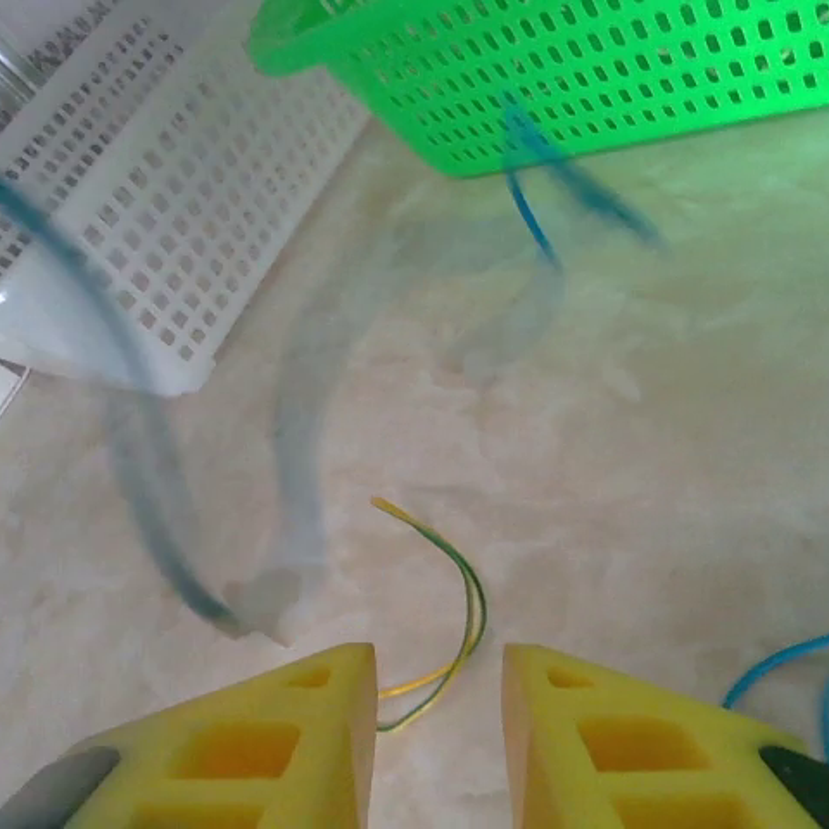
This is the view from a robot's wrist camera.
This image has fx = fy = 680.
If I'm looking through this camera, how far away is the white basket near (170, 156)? 28.5 cm
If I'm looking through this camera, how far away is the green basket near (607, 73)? 22.2 cm
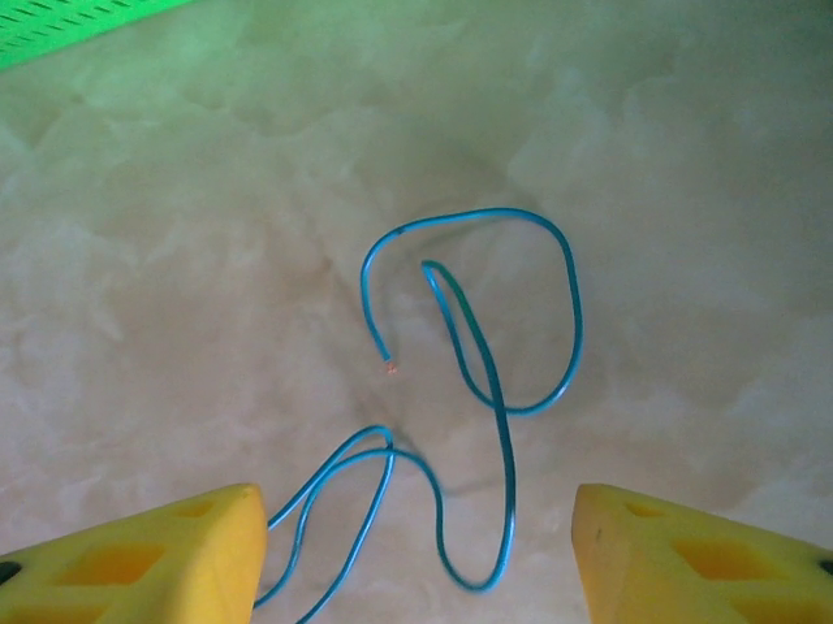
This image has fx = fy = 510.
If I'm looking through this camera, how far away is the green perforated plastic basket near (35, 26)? 16.8 cm
